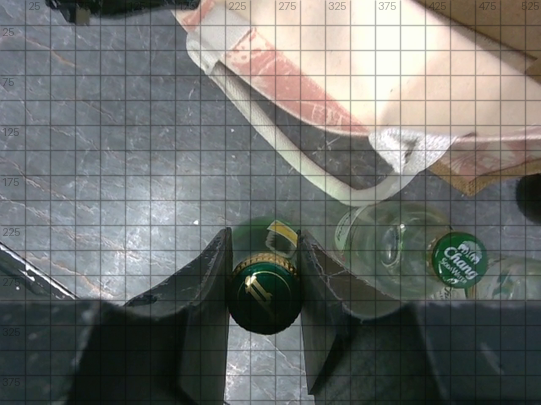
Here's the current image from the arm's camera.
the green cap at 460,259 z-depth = 15 centimetres.
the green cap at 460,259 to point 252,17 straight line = 19 centimetres.
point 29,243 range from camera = 32 centimetres.
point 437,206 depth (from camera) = 32 centimetres.
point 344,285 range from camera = 9 centimetres.
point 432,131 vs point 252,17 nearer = Point 432,131.
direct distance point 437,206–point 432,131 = 17 centimetres.
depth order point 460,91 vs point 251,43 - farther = Point 251,43.
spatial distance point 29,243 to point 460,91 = 38 centimetres.
